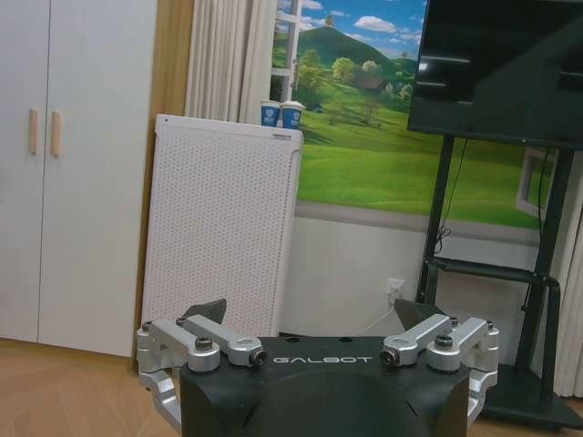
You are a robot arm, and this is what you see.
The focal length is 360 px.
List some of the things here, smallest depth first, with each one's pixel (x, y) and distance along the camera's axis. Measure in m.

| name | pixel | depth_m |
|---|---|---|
| white wardrobe | [76, 75] | 1.333 |
| white perforated panel | [222, 205] | 1.374 |
| blue paper cup | [291, 111] | 1.420 |
| blue paper cup | [270, 109] | 1.434 |
| black flat-screen television | [500, 70] | 1.451 |
| black metal TV stand | [519, 396] | 1.538 |
| beige curtain | [231, 46] | 1.630 |
| white wall socket | [394, 286] | 1.839 |

